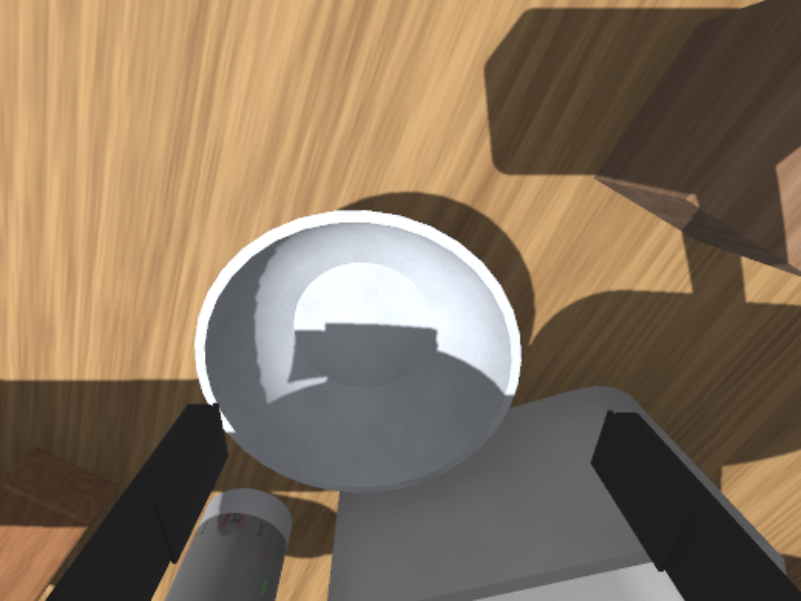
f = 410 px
forward reach from the gripper tips to the block at (27, 530): 3 cm
EE-frame delta to the bin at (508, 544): right by 3 cm / down by 4 cm / back by 1 cm
the bowl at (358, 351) from gripper fingertips: 5 cm
